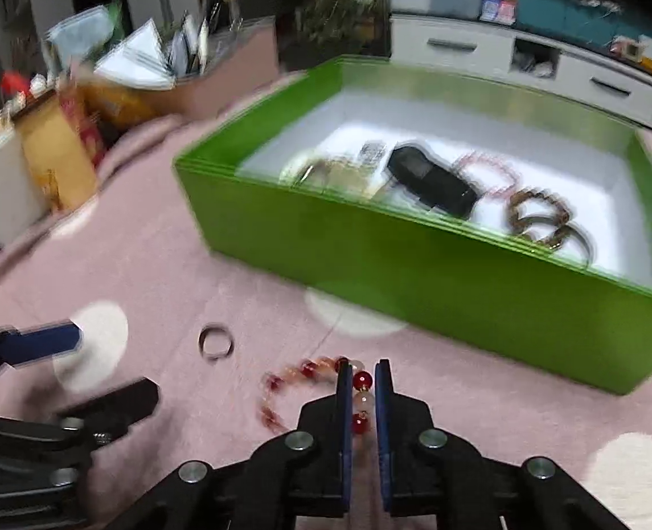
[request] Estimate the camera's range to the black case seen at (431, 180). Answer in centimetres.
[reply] 20.5
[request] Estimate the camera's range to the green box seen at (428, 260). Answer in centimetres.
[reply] 13.4
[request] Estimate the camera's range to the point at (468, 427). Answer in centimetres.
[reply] 13.6
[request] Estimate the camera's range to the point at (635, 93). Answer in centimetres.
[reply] 105.5
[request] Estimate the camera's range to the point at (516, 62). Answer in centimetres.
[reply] 133.2
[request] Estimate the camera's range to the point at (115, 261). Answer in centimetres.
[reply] 24.4
